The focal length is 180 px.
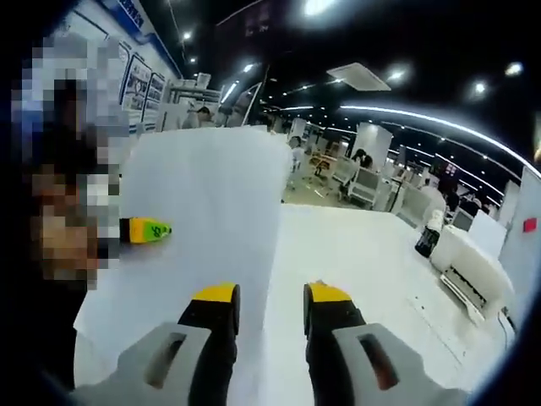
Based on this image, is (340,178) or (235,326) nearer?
(235,326)

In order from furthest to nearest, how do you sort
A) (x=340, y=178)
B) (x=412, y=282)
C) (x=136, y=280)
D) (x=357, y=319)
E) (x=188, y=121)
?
(x=340, y=178), (x=188, y=121), (x=412, y=282), (x=136, y=280), (x=357, y=319)

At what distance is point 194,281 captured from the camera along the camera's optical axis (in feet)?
0.512

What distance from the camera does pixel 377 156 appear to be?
459.6 centimetres

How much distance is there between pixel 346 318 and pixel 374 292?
12.00 inches

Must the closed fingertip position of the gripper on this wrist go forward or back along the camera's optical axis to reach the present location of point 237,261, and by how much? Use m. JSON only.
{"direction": "forward", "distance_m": 0.033}

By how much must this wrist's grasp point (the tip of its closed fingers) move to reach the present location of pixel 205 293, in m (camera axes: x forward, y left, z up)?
(-0.043, 0.047, 0.007)

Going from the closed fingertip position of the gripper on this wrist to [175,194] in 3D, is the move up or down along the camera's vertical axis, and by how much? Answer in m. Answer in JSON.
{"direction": "up", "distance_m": 0.067}

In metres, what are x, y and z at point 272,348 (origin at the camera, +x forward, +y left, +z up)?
(0.164, -0.001, -0.172)

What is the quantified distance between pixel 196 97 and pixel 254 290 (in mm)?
4897

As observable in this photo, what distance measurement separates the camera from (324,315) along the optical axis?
0.068 meters

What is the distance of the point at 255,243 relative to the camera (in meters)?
0.164

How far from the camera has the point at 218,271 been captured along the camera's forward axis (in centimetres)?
15.8

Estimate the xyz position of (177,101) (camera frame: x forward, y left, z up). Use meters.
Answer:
(3.611, 2.454, 2.736)

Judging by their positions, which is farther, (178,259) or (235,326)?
(178,259)

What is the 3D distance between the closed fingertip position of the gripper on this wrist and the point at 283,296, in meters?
0.148

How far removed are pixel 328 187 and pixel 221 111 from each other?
3189 mm

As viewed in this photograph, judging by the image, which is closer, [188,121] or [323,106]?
[188,121]

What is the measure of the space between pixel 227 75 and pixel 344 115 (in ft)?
11.312

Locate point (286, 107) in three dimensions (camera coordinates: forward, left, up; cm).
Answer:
(475.5, -46.4, 291.9)

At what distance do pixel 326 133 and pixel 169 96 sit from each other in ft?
14.714

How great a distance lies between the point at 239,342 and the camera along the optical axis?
162 millimetres

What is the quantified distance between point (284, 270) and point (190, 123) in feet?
11.060

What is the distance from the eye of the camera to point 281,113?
182.54 inches

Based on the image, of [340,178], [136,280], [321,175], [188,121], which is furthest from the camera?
[321,175]

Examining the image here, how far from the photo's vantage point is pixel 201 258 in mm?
162

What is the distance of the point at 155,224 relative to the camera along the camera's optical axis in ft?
0.511
